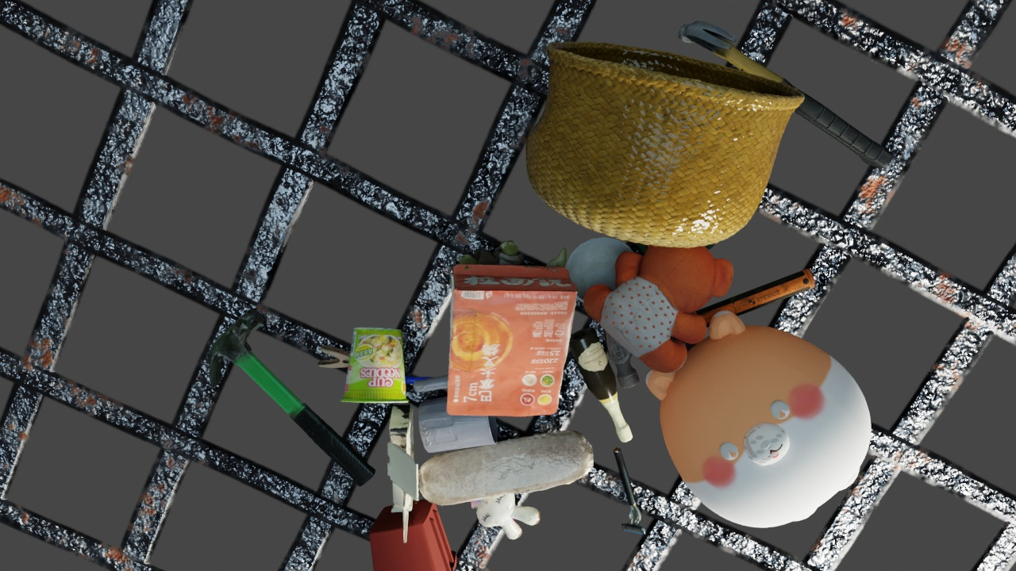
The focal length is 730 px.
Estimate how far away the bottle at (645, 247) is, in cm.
103.3
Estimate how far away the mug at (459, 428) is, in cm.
108.6
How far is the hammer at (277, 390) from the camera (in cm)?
112.6
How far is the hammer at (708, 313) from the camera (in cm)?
107.2
